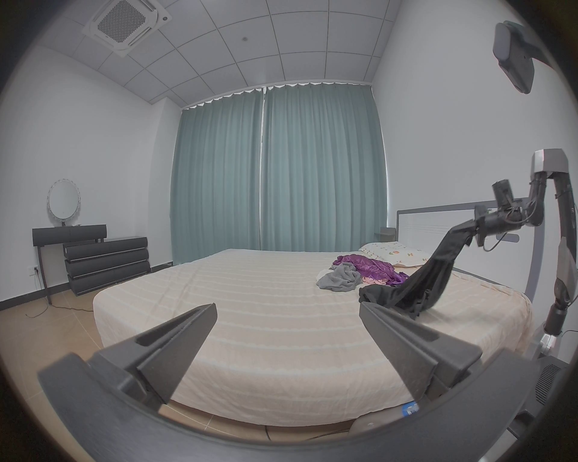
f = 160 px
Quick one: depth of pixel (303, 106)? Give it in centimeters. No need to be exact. 186 centimeters, roughly.
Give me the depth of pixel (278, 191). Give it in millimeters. About 1974 millimeters from the camera.
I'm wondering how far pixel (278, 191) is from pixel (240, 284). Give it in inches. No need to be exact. It comes to 57 inches.
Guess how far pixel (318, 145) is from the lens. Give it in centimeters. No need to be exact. It's 188 centimeters away.
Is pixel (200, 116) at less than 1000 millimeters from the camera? Nope.
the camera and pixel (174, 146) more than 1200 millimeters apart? Yep.
